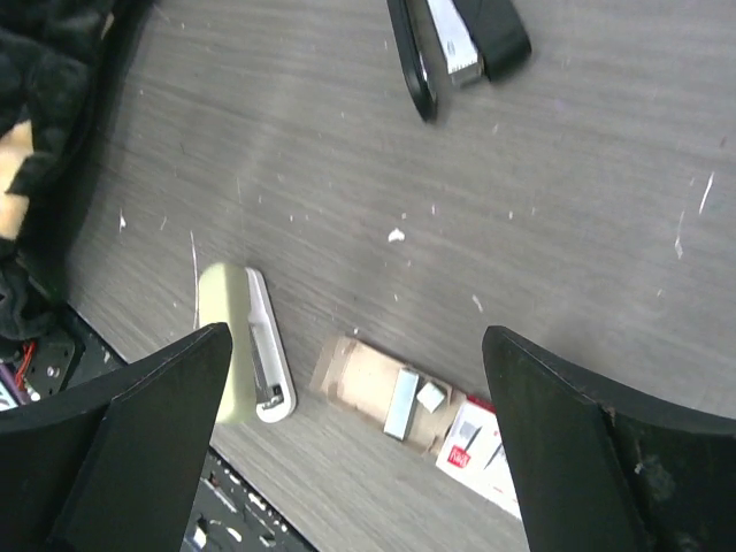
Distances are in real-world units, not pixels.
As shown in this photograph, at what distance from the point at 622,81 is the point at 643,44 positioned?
0.019 m

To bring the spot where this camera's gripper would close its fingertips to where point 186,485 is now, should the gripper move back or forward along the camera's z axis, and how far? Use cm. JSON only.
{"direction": "back", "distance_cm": 3.4}

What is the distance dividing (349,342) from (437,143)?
130 mm

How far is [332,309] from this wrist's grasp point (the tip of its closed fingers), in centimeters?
14.1

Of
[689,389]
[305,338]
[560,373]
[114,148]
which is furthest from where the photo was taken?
[114,148]

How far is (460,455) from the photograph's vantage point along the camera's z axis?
0.735 feet

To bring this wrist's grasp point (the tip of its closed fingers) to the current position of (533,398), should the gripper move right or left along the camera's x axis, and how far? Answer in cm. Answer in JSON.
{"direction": "right", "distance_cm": 4.3}

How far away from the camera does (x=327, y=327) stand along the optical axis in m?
0.289

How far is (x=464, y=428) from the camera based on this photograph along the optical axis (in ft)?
0.737

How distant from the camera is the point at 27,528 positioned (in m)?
0.064

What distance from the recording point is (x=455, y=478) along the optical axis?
23.7 centimetres

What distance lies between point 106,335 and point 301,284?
0.716 feet

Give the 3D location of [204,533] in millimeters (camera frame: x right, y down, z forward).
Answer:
(-111, 177, 314)

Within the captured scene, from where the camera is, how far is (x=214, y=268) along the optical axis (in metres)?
0.294

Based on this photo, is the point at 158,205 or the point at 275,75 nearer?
the point at 275,75

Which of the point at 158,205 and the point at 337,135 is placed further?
the point at 158,205

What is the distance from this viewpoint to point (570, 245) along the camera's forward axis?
0.226 meters

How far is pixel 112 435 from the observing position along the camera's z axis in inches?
3.17

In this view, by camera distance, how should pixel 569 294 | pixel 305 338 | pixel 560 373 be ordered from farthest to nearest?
pixel 305 338, pixel 569 294, pixel 560 373

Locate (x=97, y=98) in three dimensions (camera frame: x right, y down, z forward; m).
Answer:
(-0.274, -0.190, 0.463)

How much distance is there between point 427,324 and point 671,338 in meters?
0.116

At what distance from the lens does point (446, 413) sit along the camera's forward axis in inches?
9.50

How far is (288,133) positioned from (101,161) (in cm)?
23.6

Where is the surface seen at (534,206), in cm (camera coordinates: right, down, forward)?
(9.1, -3.9, 23.7)

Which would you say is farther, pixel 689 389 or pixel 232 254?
pixel 232 254

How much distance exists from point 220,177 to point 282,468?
0.730 feet

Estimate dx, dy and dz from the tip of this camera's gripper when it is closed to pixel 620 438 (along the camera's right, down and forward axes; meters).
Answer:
(0.044, 0.008, -0.077)
